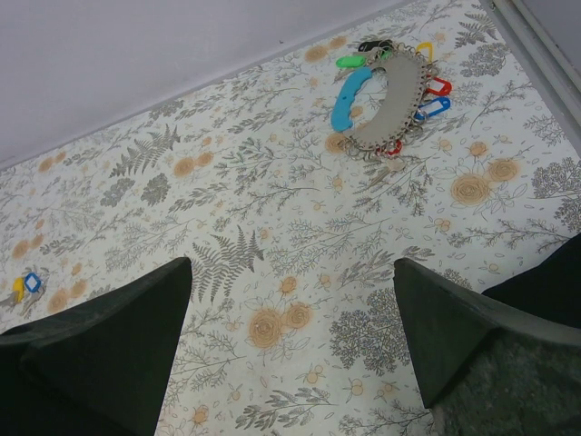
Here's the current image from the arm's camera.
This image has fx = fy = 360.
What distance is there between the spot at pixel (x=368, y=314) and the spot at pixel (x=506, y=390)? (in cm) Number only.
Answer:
31.3
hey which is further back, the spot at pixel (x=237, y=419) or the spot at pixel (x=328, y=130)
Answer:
spot at pixel (x=328, y=130)
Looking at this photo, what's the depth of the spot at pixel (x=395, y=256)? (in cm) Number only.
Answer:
39.3
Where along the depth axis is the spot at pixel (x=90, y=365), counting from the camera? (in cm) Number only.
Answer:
7.7
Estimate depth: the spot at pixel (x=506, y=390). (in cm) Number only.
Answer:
7.1
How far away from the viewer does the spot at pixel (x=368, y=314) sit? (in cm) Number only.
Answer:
37.5
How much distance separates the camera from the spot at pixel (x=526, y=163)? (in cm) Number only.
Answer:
38.5
